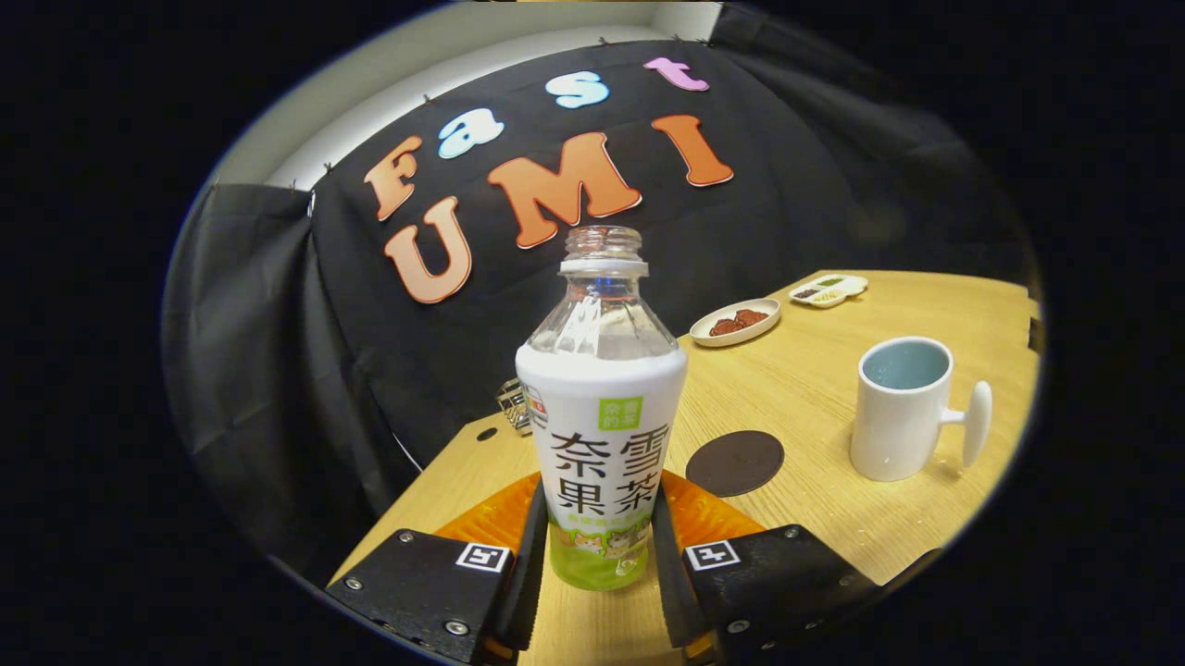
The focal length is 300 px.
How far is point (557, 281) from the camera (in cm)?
69.5
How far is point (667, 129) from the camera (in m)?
0.60
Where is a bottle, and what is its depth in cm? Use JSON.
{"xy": [603, 357], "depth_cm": 8.5}
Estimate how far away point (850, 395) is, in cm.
26.0
